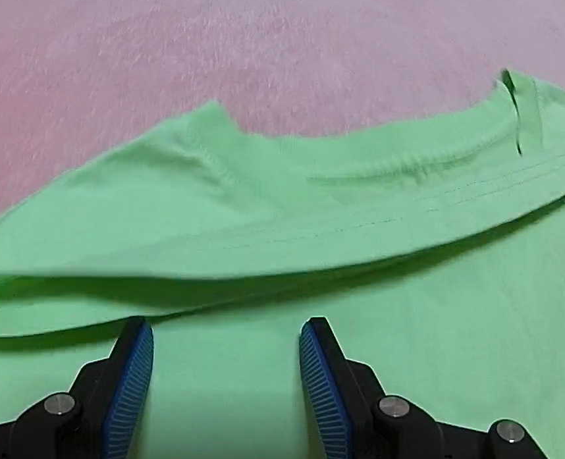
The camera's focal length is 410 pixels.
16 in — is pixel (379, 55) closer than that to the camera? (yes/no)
Yes.
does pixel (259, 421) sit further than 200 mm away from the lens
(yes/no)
No.
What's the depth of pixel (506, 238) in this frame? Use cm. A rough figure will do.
Roughly 15 cm.
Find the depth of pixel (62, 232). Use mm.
125 mm, roughly.
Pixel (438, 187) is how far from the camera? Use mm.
Around 151 mm.
